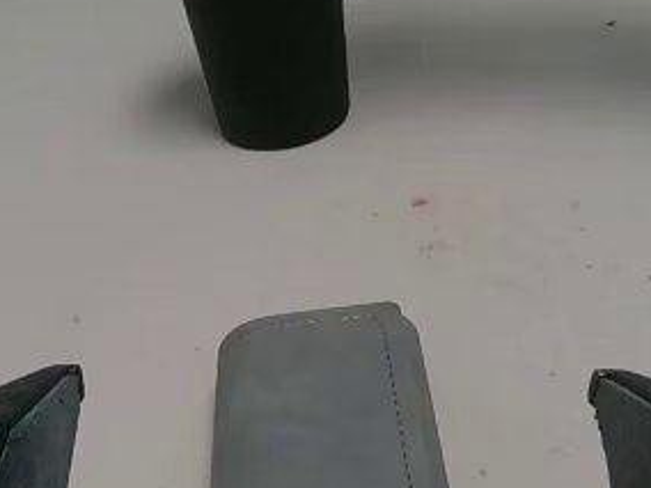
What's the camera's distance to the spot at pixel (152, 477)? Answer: About 24.8 centimeters from the camera.
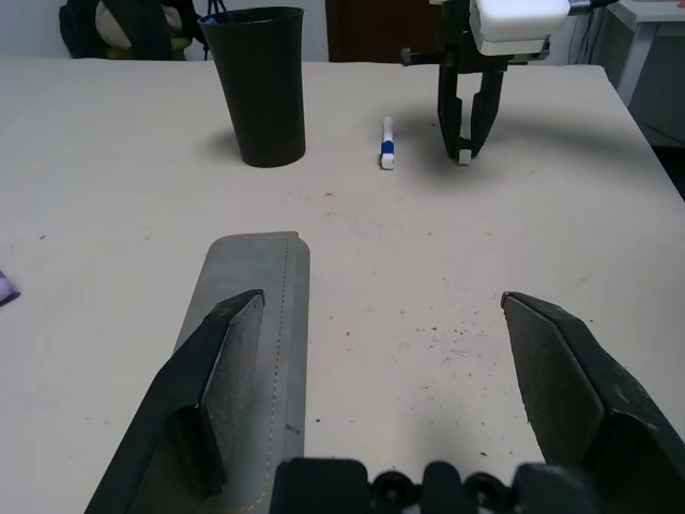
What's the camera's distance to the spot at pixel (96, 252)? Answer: About 28.2 centimeters from the camera.
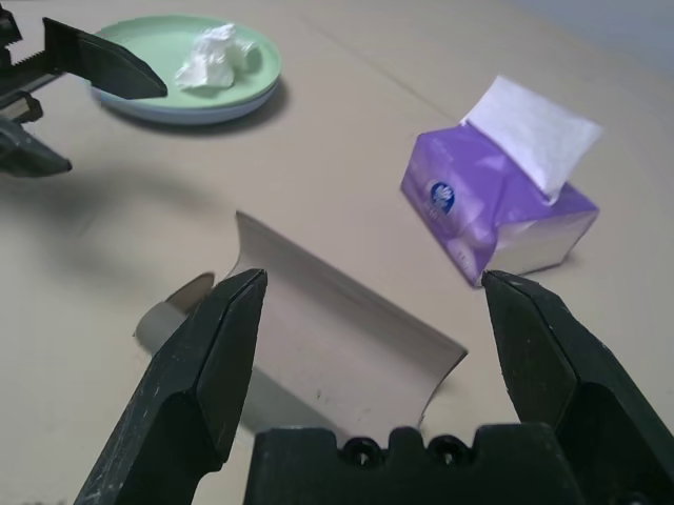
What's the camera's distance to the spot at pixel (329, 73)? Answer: About 51.7 centimeters from the camera.
